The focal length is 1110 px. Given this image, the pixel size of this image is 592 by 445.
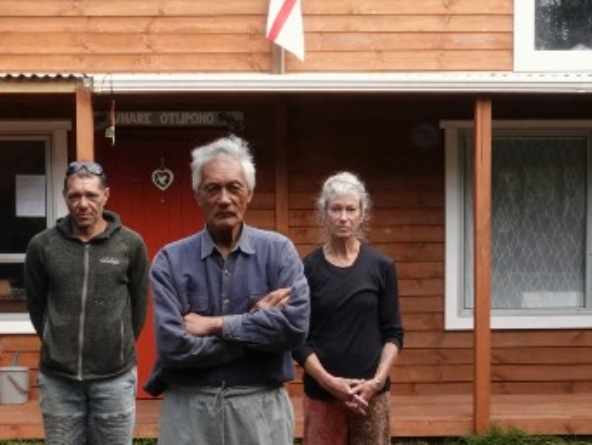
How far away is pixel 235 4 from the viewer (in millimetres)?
8435

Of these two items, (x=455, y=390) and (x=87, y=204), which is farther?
(x=455, y=390)

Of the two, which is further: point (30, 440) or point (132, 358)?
point (30, 440)

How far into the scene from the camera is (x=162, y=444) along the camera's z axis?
11.1 feet

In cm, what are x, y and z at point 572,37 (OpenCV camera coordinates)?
(213, -142, 868)

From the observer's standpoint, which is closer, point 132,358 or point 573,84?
point 132,358

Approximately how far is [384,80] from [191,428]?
4.47m

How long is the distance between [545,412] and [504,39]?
286 centimetres

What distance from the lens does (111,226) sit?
485 centimetres

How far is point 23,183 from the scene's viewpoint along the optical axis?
28.2 ft

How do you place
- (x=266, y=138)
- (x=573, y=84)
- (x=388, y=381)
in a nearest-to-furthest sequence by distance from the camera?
(x=388, y=381), (x=573, y=84), (x=266, y=138)

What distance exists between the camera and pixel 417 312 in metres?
8.66

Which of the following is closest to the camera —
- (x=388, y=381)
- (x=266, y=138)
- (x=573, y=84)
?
(x=388, y=381)

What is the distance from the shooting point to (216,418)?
331cm

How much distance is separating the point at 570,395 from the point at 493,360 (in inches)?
25.3

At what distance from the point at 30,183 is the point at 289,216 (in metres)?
2.03

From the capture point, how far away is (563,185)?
8911 millimetres

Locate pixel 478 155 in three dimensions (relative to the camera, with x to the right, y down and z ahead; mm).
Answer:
(1230, -448, 7547)

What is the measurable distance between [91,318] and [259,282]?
147 cm

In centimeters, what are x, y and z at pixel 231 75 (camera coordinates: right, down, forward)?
(-42, -95, 727)

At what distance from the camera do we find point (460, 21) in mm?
8580

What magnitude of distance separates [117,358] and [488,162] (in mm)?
3661

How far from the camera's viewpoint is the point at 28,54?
8337mm
